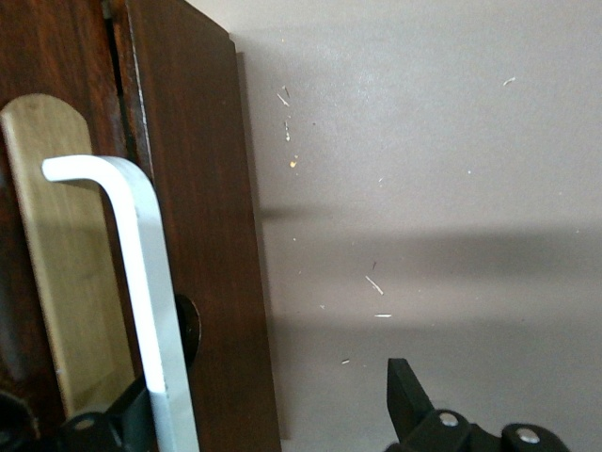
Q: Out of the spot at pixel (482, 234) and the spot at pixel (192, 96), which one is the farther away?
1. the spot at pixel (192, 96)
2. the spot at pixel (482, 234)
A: 2.
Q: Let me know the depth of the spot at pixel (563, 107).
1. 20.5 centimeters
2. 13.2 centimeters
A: 1.
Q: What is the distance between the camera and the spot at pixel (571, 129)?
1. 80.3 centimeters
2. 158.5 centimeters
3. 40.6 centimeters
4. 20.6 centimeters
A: 4.
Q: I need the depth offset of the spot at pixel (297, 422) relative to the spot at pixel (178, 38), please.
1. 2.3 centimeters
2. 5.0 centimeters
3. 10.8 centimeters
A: 3.
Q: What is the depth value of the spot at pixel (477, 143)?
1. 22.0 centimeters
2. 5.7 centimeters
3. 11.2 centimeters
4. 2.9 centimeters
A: 1.
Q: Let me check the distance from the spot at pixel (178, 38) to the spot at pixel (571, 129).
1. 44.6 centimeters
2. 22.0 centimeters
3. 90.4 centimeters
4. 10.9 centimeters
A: 2.
